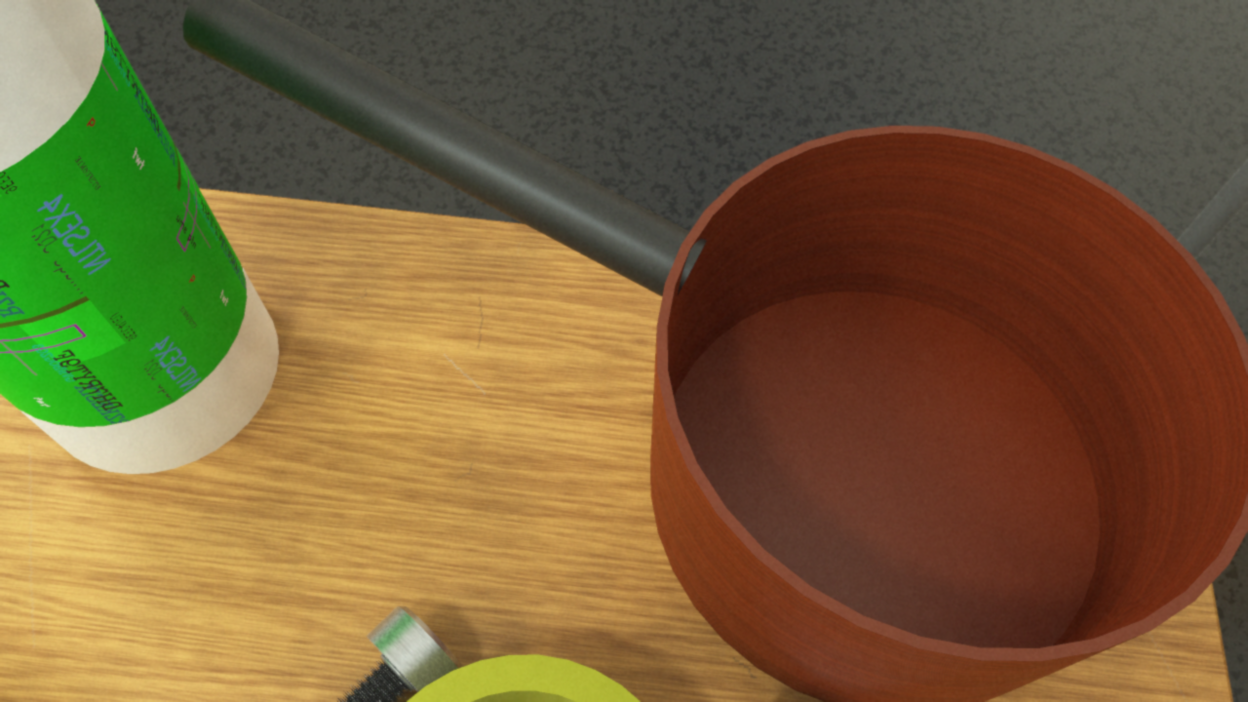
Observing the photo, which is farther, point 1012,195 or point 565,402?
point 565,402

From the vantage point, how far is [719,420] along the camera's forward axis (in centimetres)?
36.8

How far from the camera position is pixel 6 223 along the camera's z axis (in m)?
0.239

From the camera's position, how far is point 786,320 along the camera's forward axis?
39.0cm

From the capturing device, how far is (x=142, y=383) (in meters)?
0.311

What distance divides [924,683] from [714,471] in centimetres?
11.1

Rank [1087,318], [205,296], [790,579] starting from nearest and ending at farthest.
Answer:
[790,579] < [205,296] < [1087,318]

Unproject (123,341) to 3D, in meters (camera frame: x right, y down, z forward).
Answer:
(-0.148, -0.003, 0.292)

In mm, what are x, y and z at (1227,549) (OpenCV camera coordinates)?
(154, 51, 253)

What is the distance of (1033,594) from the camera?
33.8 centimetres

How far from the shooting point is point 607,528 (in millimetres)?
351

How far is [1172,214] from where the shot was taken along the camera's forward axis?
133.7cm

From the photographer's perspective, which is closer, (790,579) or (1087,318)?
(790,579)

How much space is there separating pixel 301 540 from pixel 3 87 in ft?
0.594

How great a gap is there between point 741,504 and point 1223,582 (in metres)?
0.981

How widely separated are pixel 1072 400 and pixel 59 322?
33.7 centimetres

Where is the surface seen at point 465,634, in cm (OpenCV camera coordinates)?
(-5.3, 9.5, 33.1)

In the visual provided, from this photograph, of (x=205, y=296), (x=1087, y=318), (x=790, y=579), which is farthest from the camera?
(x=1087, y=318)

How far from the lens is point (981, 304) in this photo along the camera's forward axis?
0.380m

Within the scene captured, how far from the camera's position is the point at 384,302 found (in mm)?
395

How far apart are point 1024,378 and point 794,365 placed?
0.089 metres

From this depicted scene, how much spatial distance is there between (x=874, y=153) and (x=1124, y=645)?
0.613 feet
